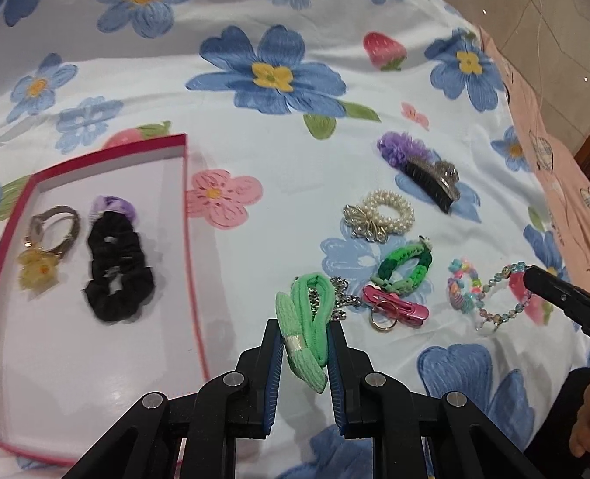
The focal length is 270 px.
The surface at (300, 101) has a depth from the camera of 393 mm.
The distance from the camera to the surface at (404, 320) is 201 mm.
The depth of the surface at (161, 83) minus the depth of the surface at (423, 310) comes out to 132 mm.
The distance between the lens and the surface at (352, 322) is 195 mm.
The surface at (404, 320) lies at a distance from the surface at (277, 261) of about 115 mm.
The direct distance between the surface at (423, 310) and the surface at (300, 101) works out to 354 mm.
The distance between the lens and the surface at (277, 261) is 215 mm.
